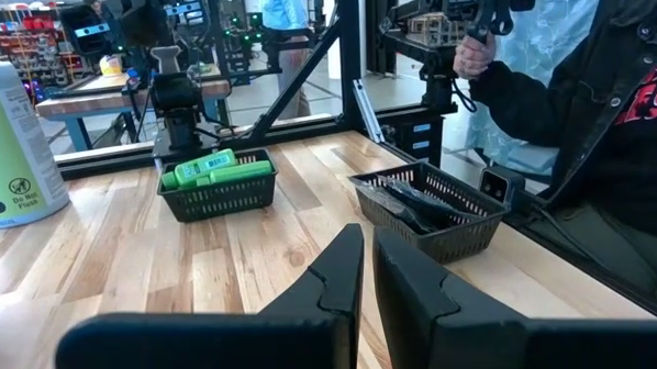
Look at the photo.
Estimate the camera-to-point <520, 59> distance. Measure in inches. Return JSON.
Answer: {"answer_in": 83.6}
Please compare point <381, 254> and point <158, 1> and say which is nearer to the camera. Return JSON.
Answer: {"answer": "point <381, 254>"}
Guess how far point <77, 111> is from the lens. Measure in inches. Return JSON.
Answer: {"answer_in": 62.5}
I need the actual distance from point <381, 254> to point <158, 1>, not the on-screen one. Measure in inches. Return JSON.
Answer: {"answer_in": 21.8}
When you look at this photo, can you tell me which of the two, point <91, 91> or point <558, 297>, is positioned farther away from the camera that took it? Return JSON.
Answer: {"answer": "point <91, 91>"}
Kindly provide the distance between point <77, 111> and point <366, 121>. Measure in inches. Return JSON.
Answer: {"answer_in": 58.0}
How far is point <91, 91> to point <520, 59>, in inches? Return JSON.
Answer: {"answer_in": 93.2}
